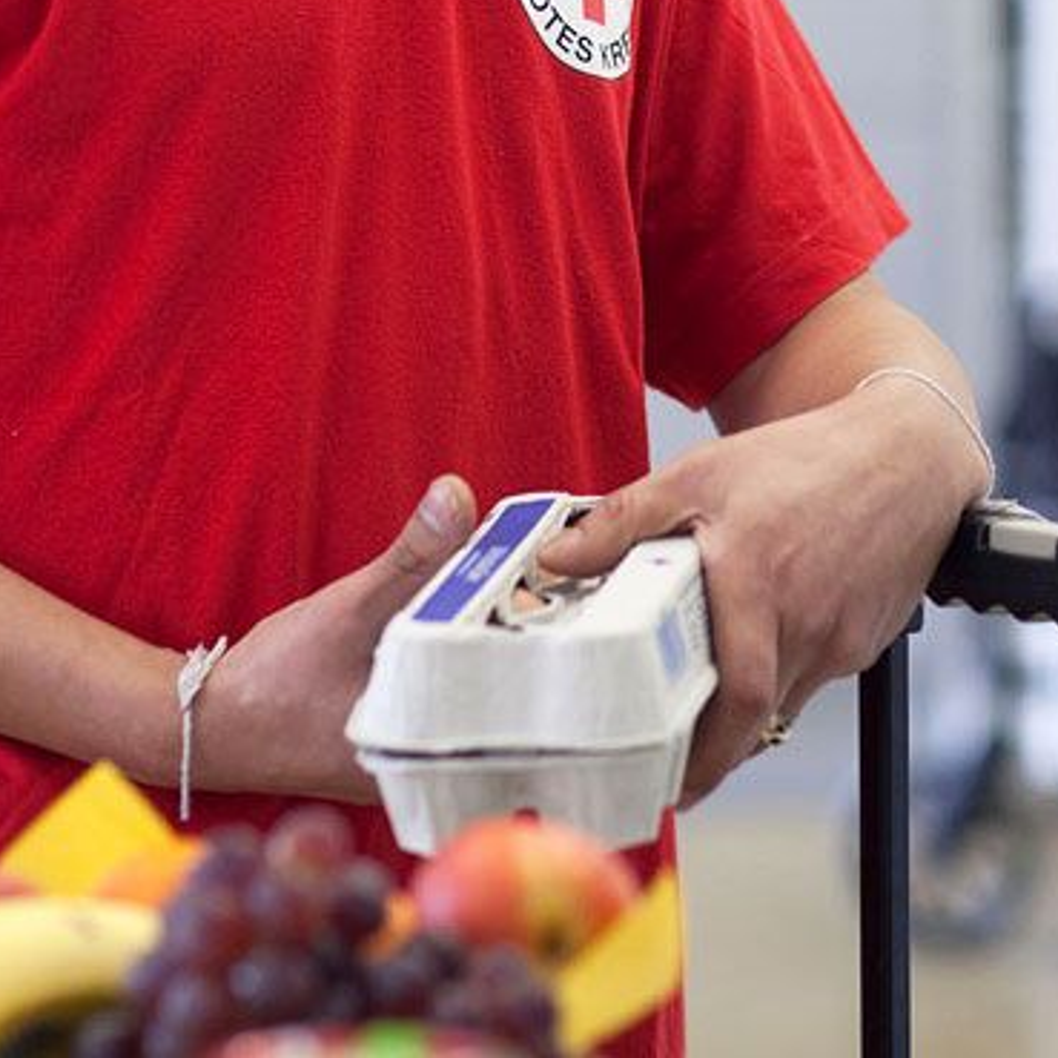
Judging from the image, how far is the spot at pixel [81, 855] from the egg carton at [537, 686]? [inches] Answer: ~6.3 in
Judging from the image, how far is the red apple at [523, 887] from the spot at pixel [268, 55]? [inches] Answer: ~22.7 in
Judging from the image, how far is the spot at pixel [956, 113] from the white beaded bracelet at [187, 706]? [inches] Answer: ~146.5 in
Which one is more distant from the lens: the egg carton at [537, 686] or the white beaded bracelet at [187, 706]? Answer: Farther: the white beaded bracelet
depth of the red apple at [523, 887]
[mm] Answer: That's 1399 mm.
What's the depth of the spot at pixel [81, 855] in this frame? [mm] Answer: Roughly 1557 mm.
